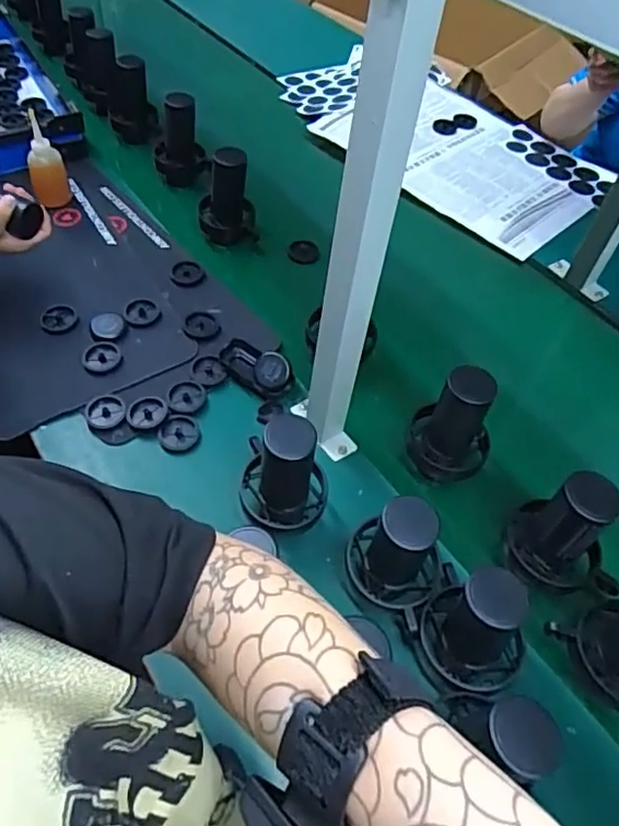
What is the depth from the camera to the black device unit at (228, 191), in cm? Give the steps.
Edge pixels: (218, 148), (232, 247)
Real span parallel to the image plane ≈ 16.5 cm
Span in the image = √((232 - 218)² + (247 - 148)²) = 100 px
Focal length ≈ 620 px
Depth = focal length × real span / span in the image = 620 × 16.5 / 100 = 102.3 cm
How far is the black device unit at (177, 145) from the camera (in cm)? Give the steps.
Edge pixels: (168, 93), (187, 187)
Real span parallel to the image plane ≈ 17.7 cm
Span in the image = √((187 - 168)² + (187 - 93)²) = 96 px
Depth = focal length × real span / span in the image = 620 × 17.7 / 96 = 114.3 cm
